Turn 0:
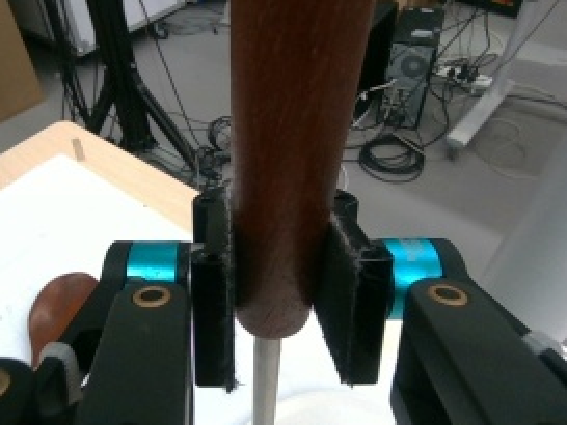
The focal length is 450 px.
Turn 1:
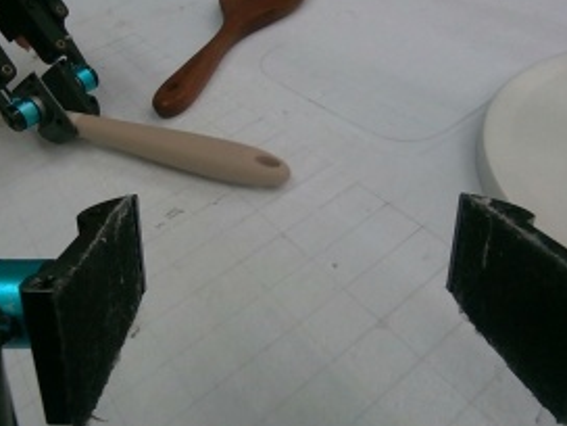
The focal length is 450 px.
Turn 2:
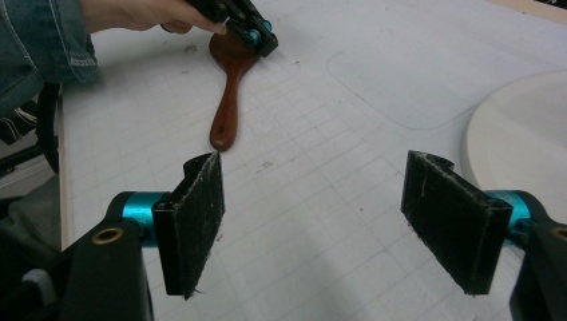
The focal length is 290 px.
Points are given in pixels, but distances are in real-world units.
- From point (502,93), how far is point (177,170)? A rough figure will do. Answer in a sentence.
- The Euclidean distance from point (502,93) to point (177,170) measures 0.3 m.
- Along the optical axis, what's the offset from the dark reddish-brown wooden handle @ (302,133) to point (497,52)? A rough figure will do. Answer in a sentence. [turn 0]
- The front-to-back separation from the dark reddish-brown wooden handle @ (302,133) back to point (497,52) is 2.0 m.
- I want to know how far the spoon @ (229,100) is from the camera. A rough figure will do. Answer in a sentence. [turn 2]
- The camera is separated from the spoon @ (229,100) by 0.3 m.
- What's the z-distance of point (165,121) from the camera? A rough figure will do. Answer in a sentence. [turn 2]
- Point (165,121) is at a depth of 0.3 m.
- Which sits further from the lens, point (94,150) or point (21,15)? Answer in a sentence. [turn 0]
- Of point (21,15) and point (94,150), the one farther from the camera is point (21,15).
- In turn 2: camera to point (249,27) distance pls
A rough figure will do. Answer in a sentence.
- From the lens, point (249,27) is about 0.3 m away.
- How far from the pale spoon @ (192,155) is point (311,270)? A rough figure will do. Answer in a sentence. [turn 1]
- The real-world distance between point (311,270) and the pale spoon @ (192,155) is approximately 0.1 m.
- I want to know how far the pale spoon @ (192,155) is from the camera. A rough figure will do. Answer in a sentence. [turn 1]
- The pale spoon @ (192,155) lies at roughly 0.2 m from the camera.
